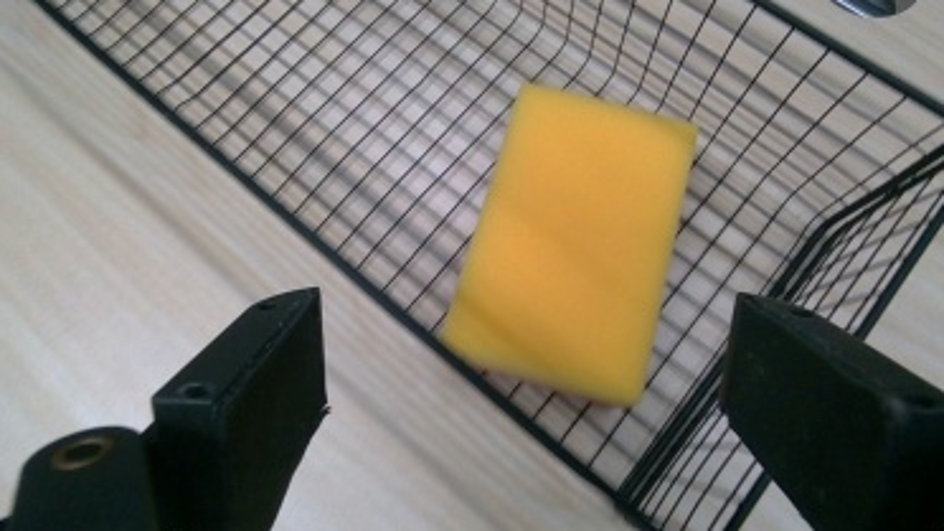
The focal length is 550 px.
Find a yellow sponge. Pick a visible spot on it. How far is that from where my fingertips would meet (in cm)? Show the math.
Where the fingertips would meet: at (512, 311), depth ≈ 11.2 cm
Yellow sponge: at (579, 252), depth ≈ 17.8 cm
Forward = object depth - fingertip depth = 17.8 - 11.2 = 6.6 cm
Right of the fingertips ≈ 2.7 cm
Down from the fingertips ≈ -1.5 cm
Distance = √(forward² + right² + down²) = √(6.6² + 2.7² + (-1.5)²) = 7.3 cm
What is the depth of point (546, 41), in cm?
25.3
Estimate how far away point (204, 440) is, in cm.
6.3
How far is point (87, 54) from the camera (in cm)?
26.3
